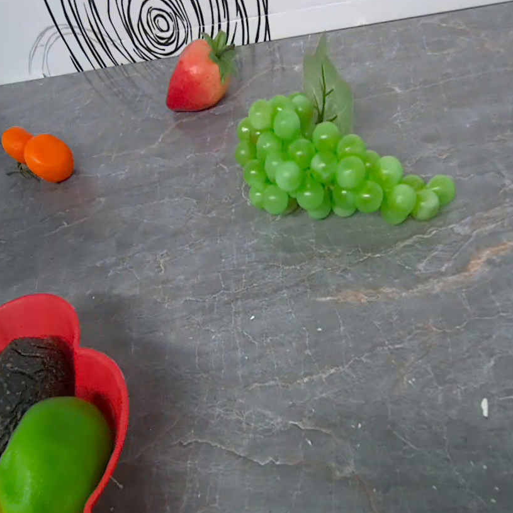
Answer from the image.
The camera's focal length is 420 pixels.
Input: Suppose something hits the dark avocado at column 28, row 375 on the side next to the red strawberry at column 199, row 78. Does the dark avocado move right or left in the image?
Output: Left.
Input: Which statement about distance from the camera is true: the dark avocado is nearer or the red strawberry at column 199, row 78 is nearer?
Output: The dark avocado is nearer.
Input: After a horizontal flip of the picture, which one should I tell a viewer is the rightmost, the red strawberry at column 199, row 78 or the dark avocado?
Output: The dark avocado.
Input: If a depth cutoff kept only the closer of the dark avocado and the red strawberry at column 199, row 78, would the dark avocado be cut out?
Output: No.
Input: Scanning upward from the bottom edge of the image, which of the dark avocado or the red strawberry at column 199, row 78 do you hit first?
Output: The dark avocado.
